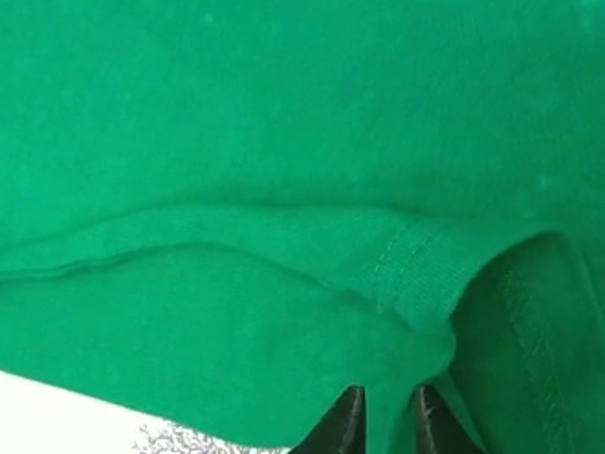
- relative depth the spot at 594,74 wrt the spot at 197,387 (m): -0.058
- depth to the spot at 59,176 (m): 0.215
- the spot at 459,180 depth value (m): 0.161
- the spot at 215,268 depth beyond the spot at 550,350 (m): 0.043
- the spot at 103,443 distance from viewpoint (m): 0.226
